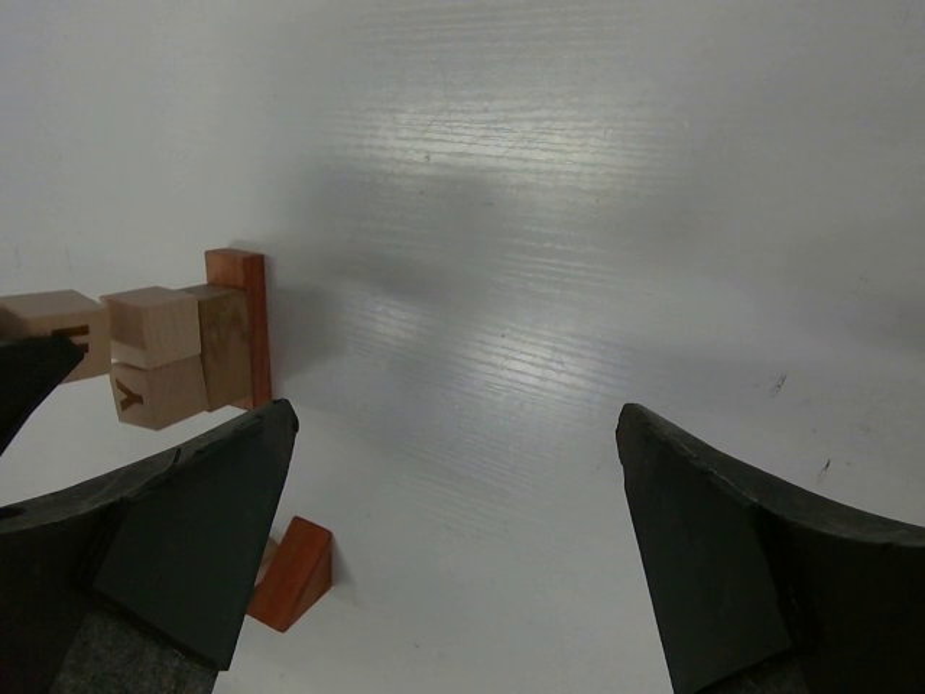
[request] Tearing strips off a print of this image starting at its top, which of the lettered block near (155, 391) or the reddish wedge is torn away first?
[reply] the lettered block
[request] Reading the scene right to left like a line of text, which comes first, the lettered block near (155, 391) or the reddish wedge?
[reply] the reddish wedge
[request] Reading the picture as a north-up map, is the reddish wedge further north than the reddish base block near (260, 333)?
[reply] no
[request] If the reddish wedge were nudged slightly to the right in the image, would the gap between it and the lettered block near (155, 391) in the photo shrink?
[reply] no
